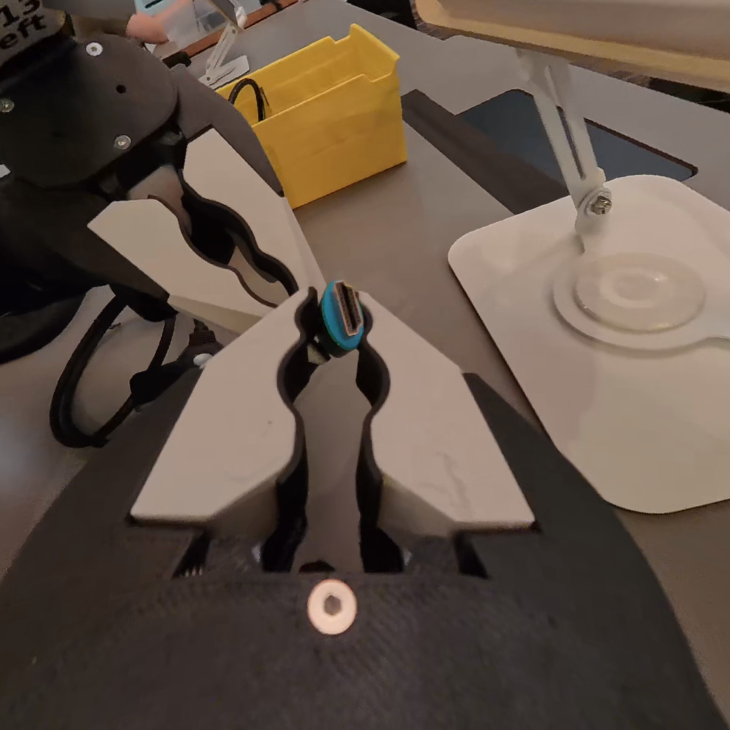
Input: Check whether the surface at <719, 588> lies at a greater depth than the surface at <544, 502>. Reply YES or NO.
Output: YES
Input: How far does the surface at <432, 568> lie from the point of view of this shot (cm)?
Output: 6.0
Input: In this picture, how far from the camera is the surface at <134, 321> (cm)?
Output: 40.4
Input: depth of the surface at <565, 243>
Answer in cm.
Output: 29.5
